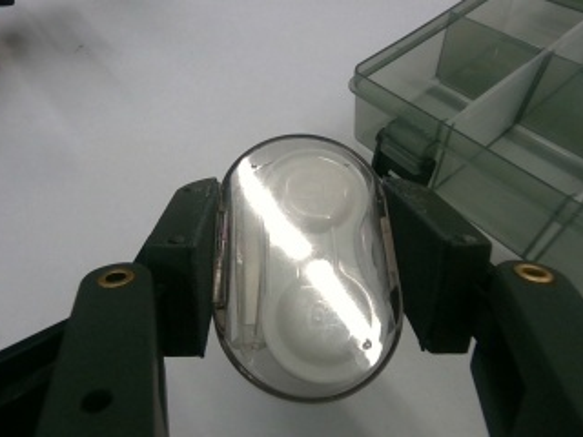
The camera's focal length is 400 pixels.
Question: Distance of pixel [552, 99] relative to the box @ [545, 119], in centimeters? A rough figure will do. Use a full sentence.
Answer: The segment joining the box @ [545, 119] and pixel [552, 99] has a length of 1 cm.

Question: Find the distance between the box @ [545, 119] and the camera. Give it in centimeters. A rough figure will do. Use a full sentence.
Answer: The box @ [545, 119] lies at roughly 18 cm from the camera.

Question: Range to pixel [363, 142], in centimeters? A rough figure will do. Use a full sentence.
Answer: Relative to the camera, pixel [363, 142] sits at a depth of 20 cm.

Question: Based on this photo, what's the distance between pixel [394, 144] and pixel [40, 374], in centimeters? A rough figure will do. Use a full sentence.
Answer: The straight-line distance between pixel [394, 144] and pixel [40, 374] is 14 cm.

Question: Quick one: pixel [565, 173] or pixel [40, 374], which is farther out from the camera? Use a full sentence.
Answer: Out of pixel [40, 374] and pixel [565, 173], the one further from the camera is pixel [565, 173].

Question: What distance separates pixel [394, 144] from the camera, in centimeters? A rough figure will do. Use a full sentence.
Answer: From where the picture was taken, pixel [394, 144] is about 16 cm away.

Question: Pick the nearer of pixel [204, 79] and pixel [481, 259]. Use a full sentence.
Answer: Of the two, pixel [204, 79] and pixel [481, 259], the one nearest the camera is pixel [481, 259].

Question: How far is pixel [481, 259] to pixel [565, 173], in centimeters? A rough figure will do. Use a full sentence.
Answer: The real-world distance between pixel [481, 259] and pixel [565, 173] is approximately 14 cm.

